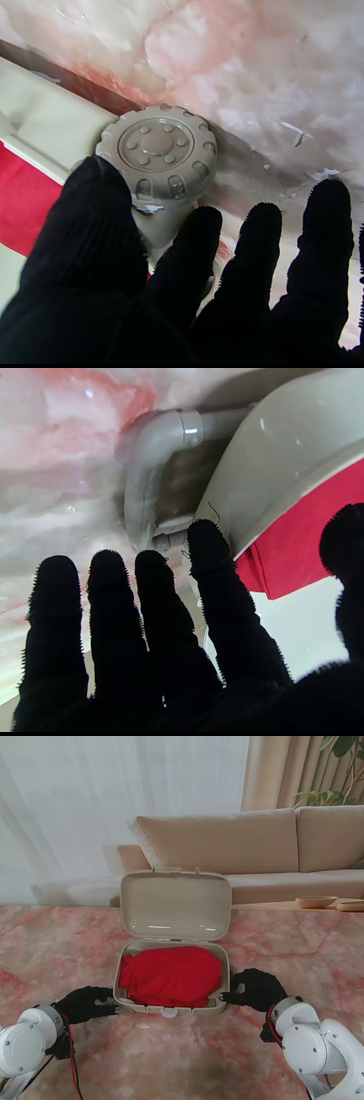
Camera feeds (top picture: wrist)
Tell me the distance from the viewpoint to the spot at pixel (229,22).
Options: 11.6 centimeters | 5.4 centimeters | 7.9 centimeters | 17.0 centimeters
11.6 centimeters
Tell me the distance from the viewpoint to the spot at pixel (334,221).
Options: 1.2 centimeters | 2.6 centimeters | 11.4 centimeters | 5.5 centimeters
11.4 centimeters
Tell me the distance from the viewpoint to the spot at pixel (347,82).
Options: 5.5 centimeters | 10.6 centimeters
10.6 centimeters
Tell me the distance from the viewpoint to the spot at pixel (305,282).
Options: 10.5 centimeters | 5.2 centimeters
10.5 centimeters
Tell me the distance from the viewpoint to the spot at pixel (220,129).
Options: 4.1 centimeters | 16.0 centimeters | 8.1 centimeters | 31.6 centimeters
16.0 centimeters
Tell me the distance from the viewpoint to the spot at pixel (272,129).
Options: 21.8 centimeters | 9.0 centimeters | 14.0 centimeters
14.0 centimeters
